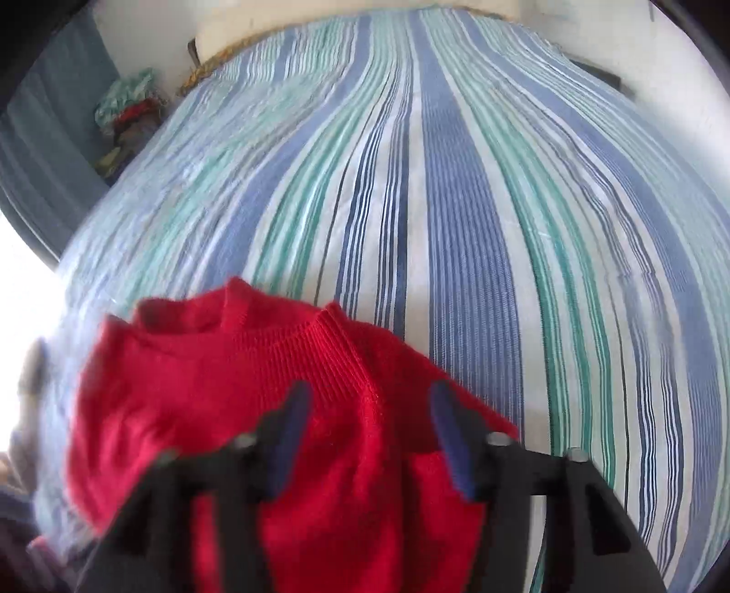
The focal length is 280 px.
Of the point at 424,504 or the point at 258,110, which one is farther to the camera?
the point at 258,110

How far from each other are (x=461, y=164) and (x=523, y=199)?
69 mm

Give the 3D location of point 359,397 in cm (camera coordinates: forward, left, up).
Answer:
(13.8, 0.6, -4.2)

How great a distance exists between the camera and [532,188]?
0.639ft

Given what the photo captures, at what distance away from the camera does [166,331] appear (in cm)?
20.1

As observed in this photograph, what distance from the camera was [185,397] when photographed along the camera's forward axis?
164 mm

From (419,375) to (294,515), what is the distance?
0.323 feet

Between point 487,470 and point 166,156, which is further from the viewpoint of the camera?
point 166,156

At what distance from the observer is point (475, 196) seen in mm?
202

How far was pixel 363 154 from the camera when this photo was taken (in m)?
0.266

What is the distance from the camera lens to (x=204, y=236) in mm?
267

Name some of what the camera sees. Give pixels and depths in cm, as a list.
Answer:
- sweater [237,392]: 15.7 cm

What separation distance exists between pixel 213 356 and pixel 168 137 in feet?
3.852

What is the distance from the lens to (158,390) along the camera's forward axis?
0.173 m

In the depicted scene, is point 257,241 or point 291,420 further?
point 257,241

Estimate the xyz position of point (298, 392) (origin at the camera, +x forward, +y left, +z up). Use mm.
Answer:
(100, 27, -29)

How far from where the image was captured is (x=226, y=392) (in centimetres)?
15.9

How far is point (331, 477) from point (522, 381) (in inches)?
4.48
